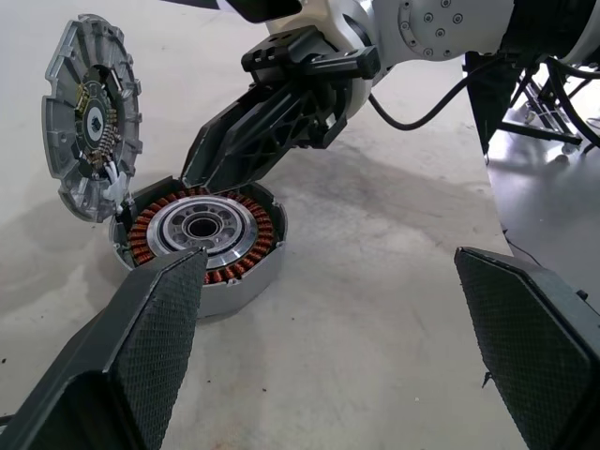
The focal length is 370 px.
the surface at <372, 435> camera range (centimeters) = 15.4
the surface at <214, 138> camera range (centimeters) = 18.5
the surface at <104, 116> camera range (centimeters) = 16.5
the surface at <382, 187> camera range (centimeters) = 29.0
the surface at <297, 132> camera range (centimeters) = 19.7
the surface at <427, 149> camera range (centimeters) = 34.5
